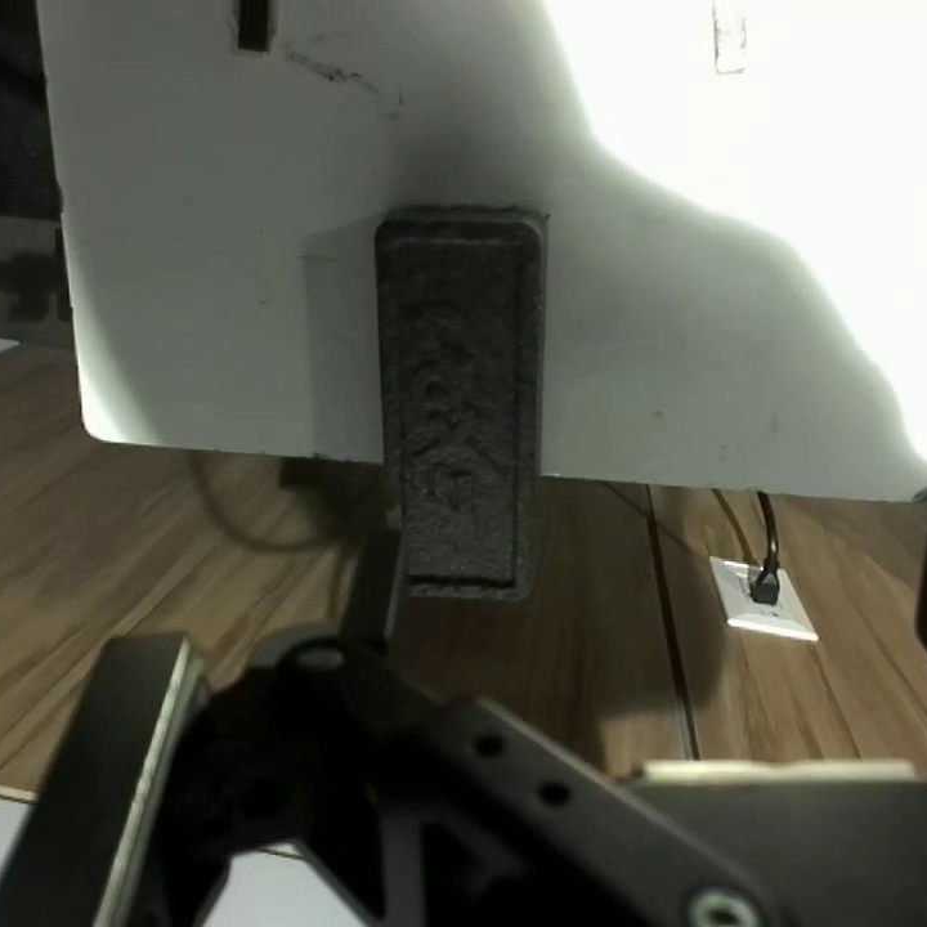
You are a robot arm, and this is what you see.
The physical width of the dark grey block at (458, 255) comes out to 1.9 inches.
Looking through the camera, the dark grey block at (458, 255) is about 11.0 inches away.
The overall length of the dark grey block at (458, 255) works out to 5.0 inches.
